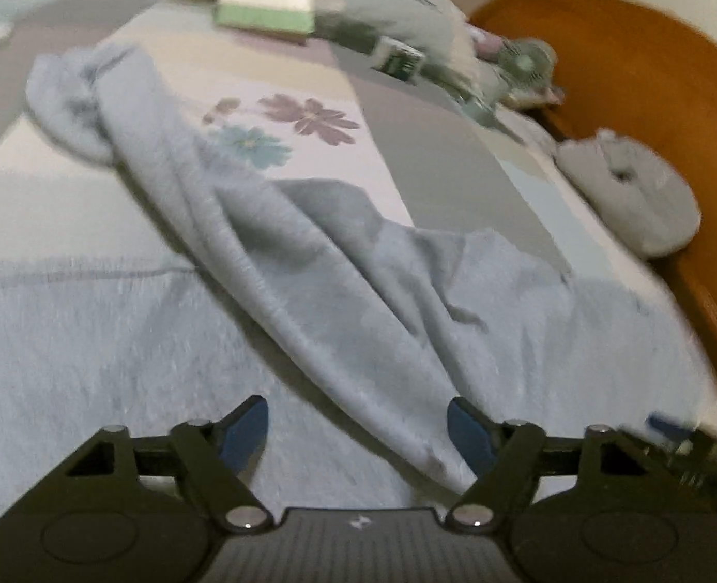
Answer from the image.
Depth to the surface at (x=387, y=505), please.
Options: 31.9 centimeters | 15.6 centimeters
15.6 centimeters
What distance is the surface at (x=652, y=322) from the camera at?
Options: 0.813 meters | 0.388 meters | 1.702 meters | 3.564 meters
0.388 meters
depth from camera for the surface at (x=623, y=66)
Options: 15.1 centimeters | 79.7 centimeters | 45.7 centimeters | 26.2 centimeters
79.7 centimeters
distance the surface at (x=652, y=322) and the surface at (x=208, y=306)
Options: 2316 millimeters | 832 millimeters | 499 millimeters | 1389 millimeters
499 millimeters
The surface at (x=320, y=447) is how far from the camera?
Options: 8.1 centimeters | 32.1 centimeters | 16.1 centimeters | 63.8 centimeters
16.1 centimeters
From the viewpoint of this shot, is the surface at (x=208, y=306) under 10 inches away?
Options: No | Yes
Yes
